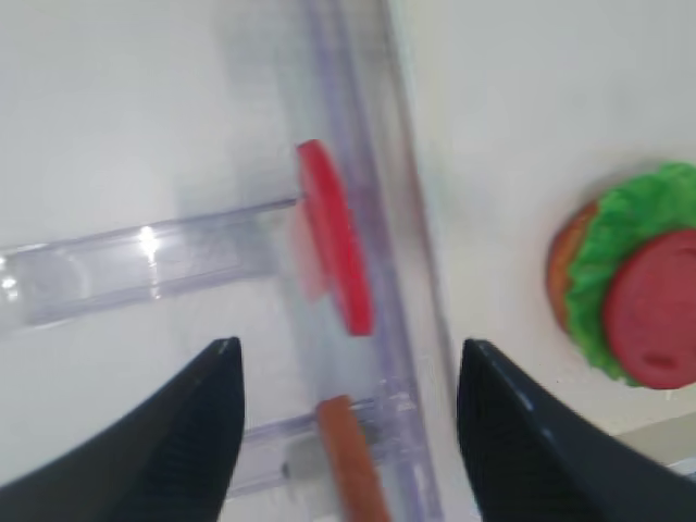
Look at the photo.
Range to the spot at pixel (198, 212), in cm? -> 24.3
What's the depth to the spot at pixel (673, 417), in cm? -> 32.4
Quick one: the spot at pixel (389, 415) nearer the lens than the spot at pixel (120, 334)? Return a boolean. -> False
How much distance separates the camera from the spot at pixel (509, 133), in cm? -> 26.4
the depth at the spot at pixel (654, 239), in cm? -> 26.7
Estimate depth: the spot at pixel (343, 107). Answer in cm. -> 24.5
